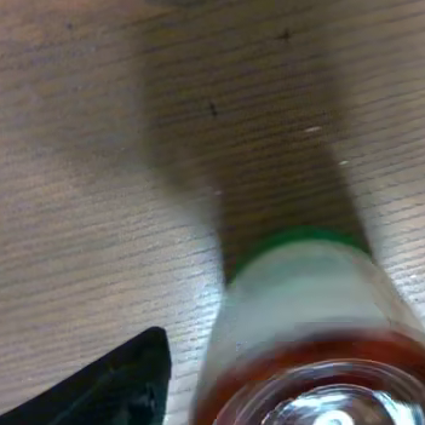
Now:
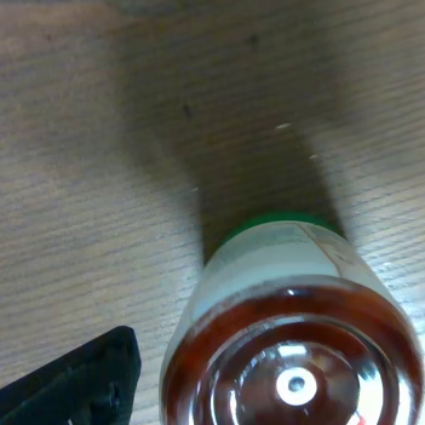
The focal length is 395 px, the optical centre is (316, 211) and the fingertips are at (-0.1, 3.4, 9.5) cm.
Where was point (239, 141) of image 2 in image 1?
[267, 142]
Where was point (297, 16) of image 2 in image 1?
[334, 11]
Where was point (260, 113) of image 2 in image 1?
[291, 114]
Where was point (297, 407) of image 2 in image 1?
out of view
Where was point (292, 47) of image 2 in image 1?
[328, 44]
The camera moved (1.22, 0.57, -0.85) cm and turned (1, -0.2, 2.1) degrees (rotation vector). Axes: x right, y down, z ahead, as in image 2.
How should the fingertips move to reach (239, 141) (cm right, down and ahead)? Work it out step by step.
Match in image 1: (267, 142)
Lens distortion: small
Without the rotation = (267, 142) rotated by (-1, 0.2, -2.1) degrees = (266, 151)
Disparity in x = 266 − 239 = 27 px
Pixels from centre = 266 − 316 = -50 px
Depth = (focal length × move right − pixels from centre × move ahead) ÷ disparity = (395 × 1.22 − (-50) × (-0.85)) ÷ 27 = (481.9 − 42.5) ÷ 27 = 439.4 ÷ 27 = 16.3 cm
Right of the camera = (x − centre x) × depth ÷ focal length = (239 − 316) × 16.3 ÷ 395 = -3.2 cm
Down from the camera = (y − centre y) × depth ÷ focal length = (141 − 211) × 16.3 ÷ 395 = -2.9 cm
From the fingertips = (right, down, depth) − fingertips = (-3.2, -2.9, 16.3) − (-0.1, 3.4, 9.5) = (-3.1, -6.3, 6.8) cm
Would the fingertips close on that exact spot? no
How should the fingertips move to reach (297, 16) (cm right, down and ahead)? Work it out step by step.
Match in image 1: (334, 11)
Lens distortion: small
Without the rotation = (334, 11) rotated by (-1, 0.2, -2.1) degrees = (328, 19)
Disparity in x = 328 − 297 = 31 px
Pixels from centre = 328 − 316 = 12 px
Depth = (focal length × move right − pixels from centre × move ahead) ÷ disparity = (395 × 1.22 − 12 × (-0.85)) ÷ 31 = (481.9 − (-10.2)) ÷ 31 = 492.1 ÷ 31 = 15.9 cm
Right of the camera = (x − centre x) × depth ÷ focal length = (297 − 316) × 15.9 ÷ 395 = -0.8 cm
Down from the camera = (y − centre y) × depth ÷ focal length = (16 − 211) × 15.9 ÷ 395 = -7.8 cm
From the fingertips = (right, down, depth) − fingertips = (-0.8, -7.8, 15.9) − (-0.1, 3.4, 9.5) = (-0.7, -11.2, 6.4) cm
Would the fingertips close on that exact spot? no
